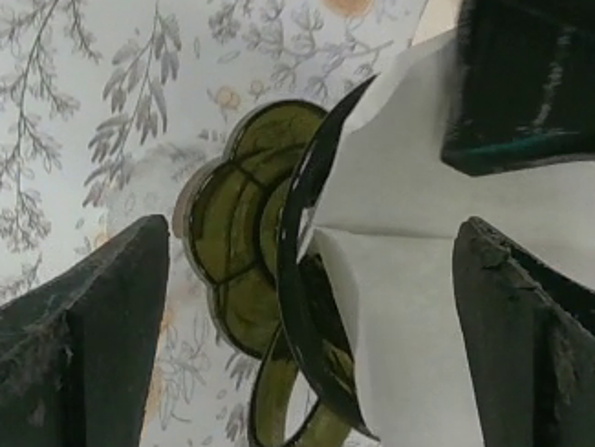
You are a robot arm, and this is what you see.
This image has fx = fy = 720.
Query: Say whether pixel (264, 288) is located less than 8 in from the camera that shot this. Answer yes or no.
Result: no
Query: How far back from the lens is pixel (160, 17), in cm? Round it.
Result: 37
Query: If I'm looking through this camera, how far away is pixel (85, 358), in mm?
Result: 100
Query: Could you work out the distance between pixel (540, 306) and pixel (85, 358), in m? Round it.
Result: 0.06
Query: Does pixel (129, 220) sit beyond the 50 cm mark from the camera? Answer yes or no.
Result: no
